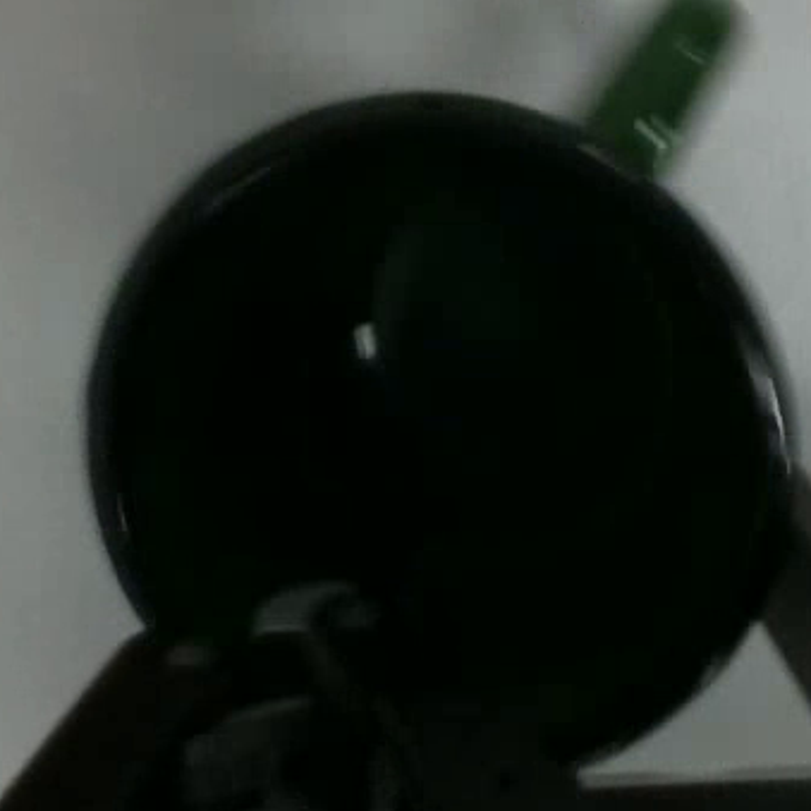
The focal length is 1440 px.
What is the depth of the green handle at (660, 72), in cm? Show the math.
Actual size ≈ 1.3 cm
Edges: (625, 53), (704, 97)
Size in pixels = √((704 − 625)² + (97 − 53)²) = 90 px
Distance from the camera = focal length × actual size / size in pixels = 1440 × 1.3 / 90 = 20.8 cm
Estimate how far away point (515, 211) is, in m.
0.232
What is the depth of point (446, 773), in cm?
11.0
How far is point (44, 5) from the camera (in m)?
0.262
